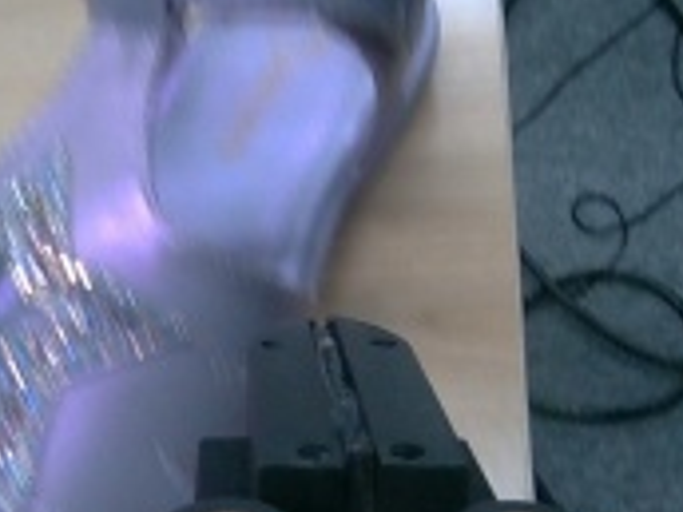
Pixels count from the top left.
camera distance: the surface at (593, 283) less than the surface at (339, 220)?
Answer:
No
Guess how far the surface at (450, 128) is from the lens.
Answer:
Around 19.5 cm
Is it the surface at (526, 53) or the surface at (506, 267) that's closer to the camera?
Answer:
The surface at (506, 267)
